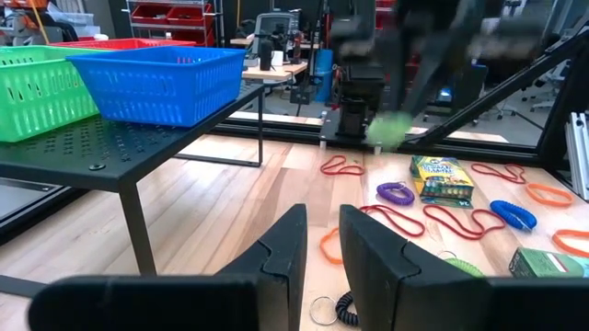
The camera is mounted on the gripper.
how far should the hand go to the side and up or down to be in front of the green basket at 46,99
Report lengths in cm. Left by 21.1 cm / up by 2.6 cm
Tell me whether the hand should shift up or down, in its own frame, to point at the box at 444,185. Down
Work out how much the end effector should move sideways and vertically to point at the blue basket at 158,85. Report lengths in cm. Left by 12.4 cm / up by 3.6 cm
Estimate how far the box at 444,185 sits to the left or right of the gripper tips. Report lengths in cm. Right by 20.3 cm
